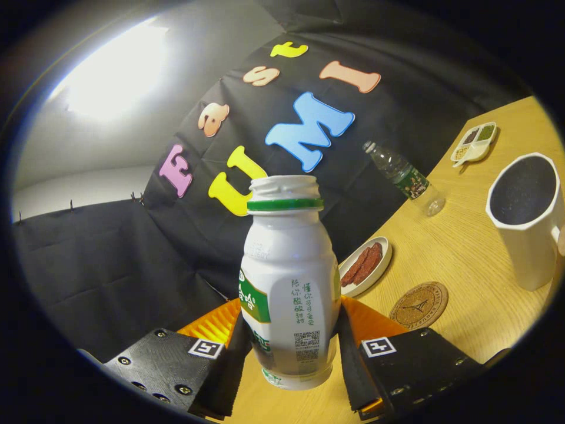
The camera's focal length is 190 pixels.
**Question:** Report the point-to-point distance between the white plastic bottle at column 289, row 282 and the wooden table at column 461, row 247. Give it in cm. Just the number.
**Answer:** 28.0

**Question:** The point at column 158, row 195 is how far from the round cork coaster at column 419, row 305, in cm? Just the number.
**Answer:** 141.1

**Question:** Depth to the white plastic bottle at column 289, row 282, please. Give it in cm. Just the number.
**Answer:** 8.3

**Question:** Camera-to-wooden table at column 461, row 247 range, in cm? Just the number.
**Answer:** 18.8

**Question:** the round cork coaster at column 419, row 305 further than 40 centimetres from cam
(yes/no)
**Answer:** no

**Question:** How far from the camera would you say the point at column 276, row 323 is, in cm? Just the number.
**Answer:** 8.2

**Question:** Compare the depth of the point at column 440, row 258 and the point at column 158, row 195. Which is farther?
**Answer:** point at column 158, row 195

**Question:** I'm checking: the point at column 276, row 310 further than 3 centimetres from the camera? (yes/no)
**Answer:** yes

